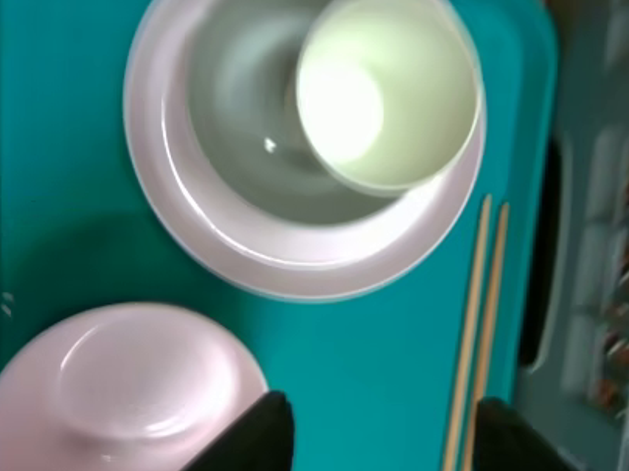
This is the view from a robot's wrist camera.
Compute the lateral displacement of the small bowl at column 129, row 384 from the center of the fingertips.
Left 5.1 inches
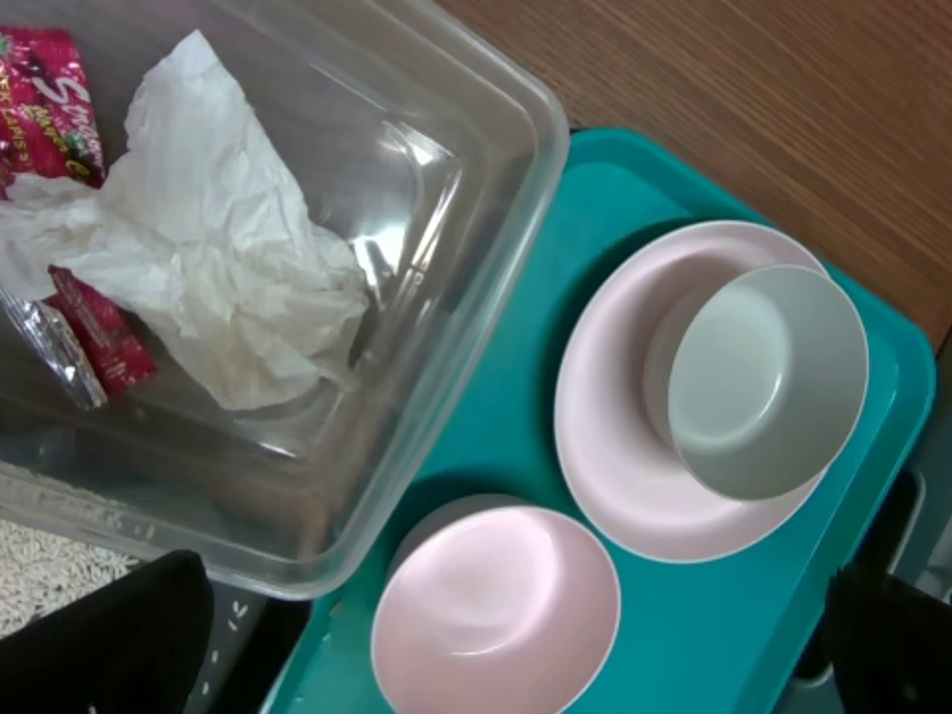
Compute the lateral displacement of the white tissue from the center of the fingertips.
Left 4.8 inches
